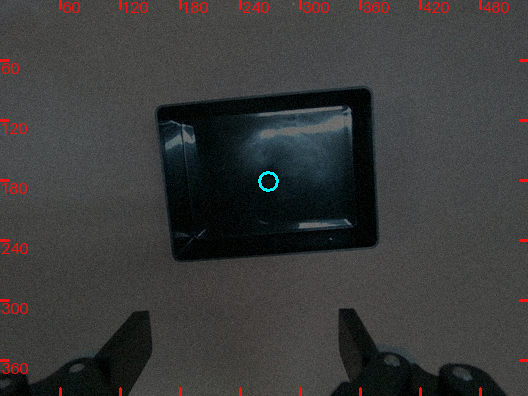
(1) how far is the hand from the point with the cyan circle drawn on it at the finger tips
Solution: around 42.8 cm
